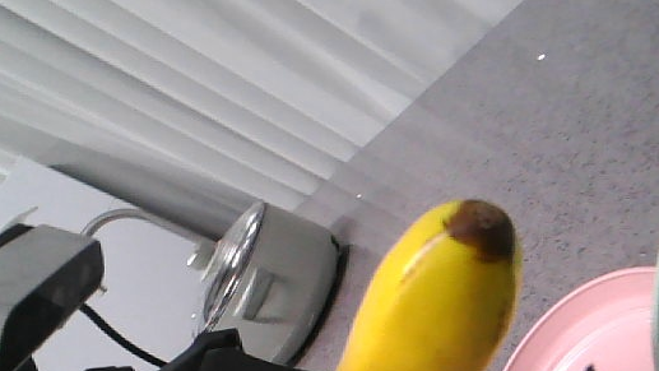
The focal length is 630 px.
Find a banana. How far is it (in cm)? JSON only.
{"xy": [435, 312], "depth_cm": 15.4}
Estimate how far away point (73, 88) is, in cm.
117.7
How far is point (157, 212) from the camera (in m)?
1.627
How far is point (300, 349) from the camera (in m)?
0.897
